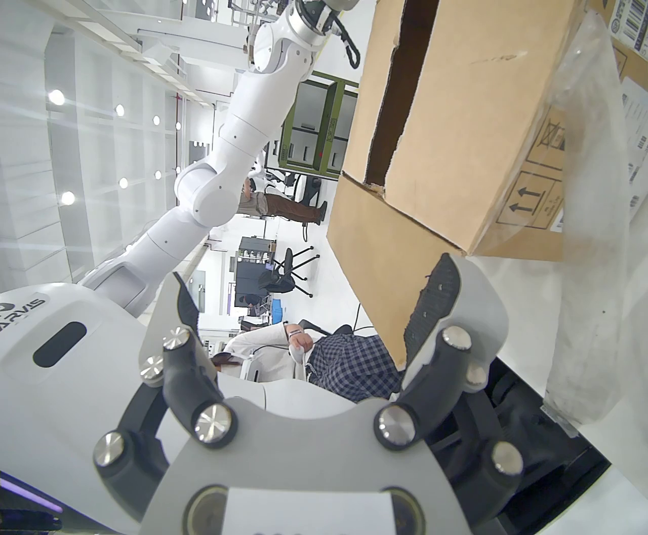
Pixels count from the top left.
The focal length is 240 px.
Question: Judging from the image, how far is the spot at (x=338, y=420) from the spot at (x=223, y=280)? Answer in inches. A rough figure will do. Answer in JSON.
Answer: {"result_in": 236}

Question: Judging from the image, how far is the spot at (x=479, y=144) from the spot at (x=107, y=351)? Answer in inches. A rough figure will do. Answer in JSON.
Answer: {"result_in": 17}

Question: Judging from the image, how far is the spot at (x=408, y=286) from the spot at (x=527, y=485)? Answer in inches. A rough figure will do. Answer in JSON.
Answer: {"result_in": 24}

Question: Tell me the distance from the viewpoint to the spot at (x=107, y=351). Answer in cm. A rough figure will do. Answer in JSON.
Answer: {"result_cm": 28}

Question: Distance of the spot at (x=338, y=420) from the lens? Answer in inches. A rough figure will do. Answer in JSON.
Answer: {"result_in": 2}

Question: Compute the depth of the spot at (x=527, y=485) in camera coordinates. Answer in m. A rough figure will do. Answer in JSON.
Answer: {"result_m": 0.42}

